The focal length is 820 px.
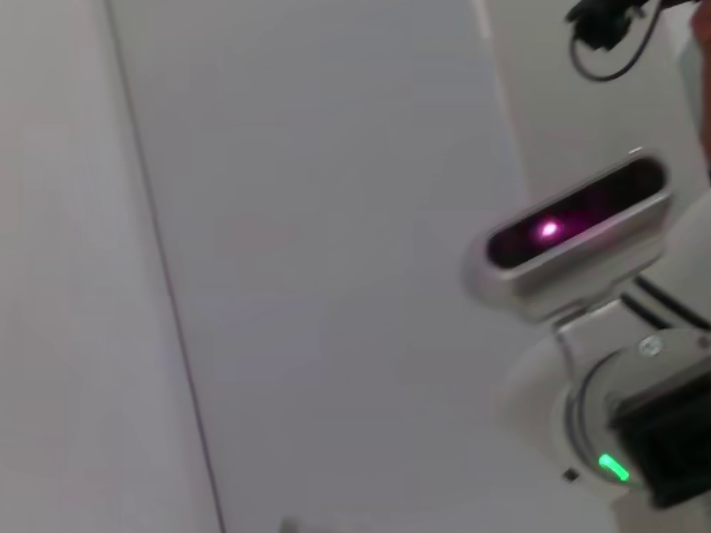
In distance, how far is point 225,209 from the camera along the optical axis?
0.83 m

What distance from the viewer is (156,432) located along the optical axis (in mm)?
764

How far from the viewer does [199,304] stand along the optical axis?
84.0cm

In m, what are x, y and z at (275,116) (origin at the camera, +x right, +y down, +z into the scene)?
(-0.080, -0.150, 0.818)

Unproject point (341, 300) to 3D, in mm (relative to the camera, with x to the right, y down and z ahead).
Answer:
(-14, 34, 799)

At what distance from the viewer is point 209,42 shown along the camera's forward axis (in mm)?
838

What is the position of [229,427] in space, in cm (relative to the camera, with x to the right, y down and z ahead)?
(-12.8, 16.4, 83.0)

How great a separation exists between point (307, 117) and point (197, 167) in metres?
0.13

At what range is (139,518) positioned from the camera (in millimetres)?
705

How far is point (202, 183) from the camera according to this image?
84.0 cm

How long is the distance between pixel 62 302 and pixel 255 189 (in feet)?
0.77

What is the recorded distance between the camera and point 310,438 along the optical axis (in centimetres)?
80.8

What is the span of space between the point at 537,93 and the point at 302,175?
2.250ft

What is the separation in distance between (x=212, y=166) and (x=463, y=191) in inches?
10.19

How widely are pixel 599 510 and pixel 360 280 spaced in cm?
29.8

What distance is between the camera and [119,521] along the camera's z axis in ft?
2.22

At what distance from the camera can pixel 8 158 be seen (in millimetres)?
648

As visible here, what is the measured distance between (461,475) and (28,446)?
386 millimetres
